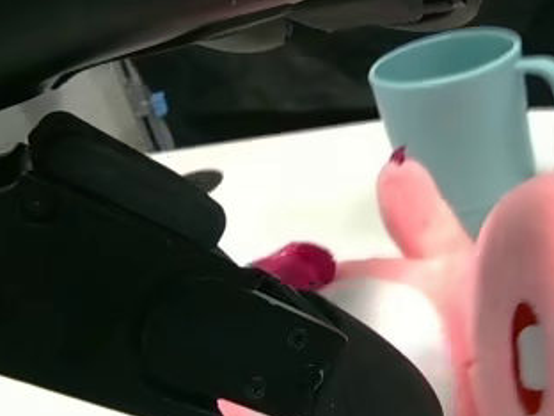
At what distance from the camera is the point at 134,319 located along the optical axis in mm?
98

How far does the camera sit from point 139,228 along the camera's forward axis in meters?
0.098

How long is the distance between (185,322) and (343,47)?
79.1 centimetres

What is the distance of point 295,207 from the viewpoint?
0.465 metres

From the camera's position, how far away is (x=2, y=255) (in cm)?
9.0

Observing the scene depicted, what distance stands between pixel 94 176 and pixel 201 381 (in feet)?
0.106

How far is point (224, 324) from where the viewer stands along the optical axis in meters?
0.103

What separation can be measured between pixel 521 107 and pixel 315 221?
0.156 m

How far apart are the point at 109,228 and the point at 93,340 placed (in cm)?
1.5

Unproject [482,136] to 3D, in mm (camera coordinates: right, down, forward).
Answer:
(96, -34, 320)

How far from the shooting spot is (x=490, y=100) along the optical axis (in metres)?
0.313

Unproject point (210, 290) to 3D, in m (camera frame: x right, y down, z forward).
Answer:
(-0.009, 0.012, 0.102)

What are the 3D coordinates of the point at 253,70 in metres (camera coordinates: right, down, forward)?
(-0.029, -0.176, 0.900)

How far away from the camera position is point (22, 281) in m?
0.091

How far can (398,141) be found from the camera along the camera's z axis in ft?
1.104

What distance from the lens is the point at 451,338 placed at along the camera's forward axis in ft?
0.562
